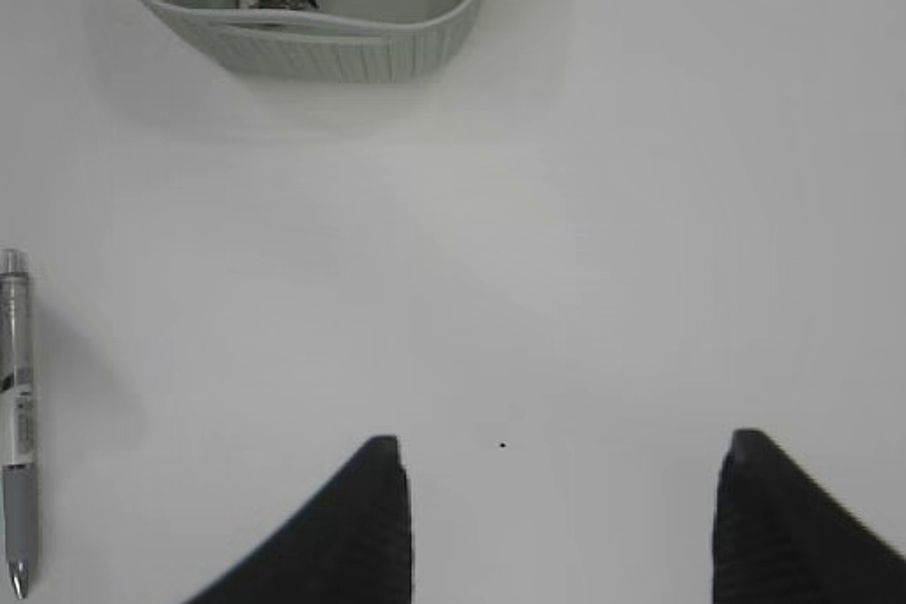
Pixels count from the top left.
Operator: By how much, and which way, is the pen at (18, 378) off to the side of the gripper? Measure in inches. Leave out the unit. Positive means left.
Robot: 9.1
